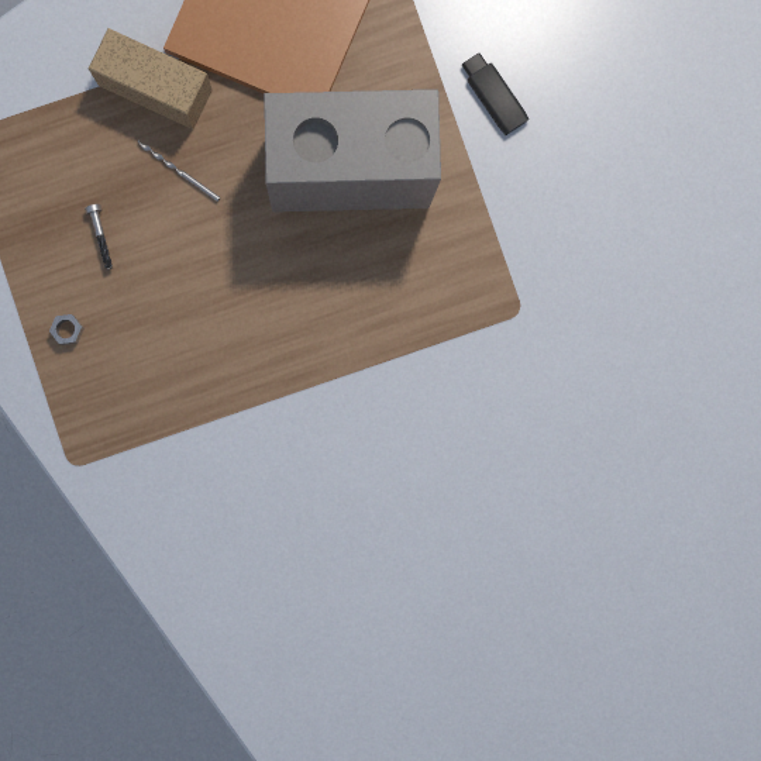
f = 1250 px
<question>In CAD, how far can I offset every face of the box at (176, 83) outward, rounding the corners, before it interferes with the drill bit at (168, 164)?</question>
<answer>2 cm.</answer>
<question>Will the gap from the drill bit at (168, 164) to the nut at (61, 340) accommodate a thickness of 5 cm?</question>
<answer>Yes.</answer>
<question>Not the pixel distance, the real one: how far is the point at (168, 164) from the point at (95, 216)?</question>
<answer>5 cm.</answer>
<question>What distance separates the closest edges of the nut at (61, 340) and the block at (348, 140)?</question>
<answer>13 cm.</answer>
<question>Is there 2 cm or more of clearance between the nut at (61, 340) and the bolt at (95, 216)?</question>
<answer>Yes.</answer>
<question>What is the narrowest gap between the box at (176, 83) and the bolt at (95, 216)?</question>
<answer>6 cm.</answer>
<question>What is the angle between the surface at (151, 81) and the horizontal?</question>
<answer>0°.</answer>
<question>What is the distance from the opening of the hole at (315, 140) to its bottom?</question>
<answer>1 cm.</answer>
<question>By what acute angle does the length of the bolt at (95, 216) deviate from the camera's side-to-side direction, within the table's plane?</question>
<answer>74°.</answer>
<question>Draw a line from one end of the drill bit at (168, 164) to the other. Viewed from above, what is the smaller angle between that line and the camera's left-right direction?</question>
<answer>36°.</answer>
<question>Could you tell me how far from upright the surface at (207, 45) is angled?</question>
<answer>90°.</answer>
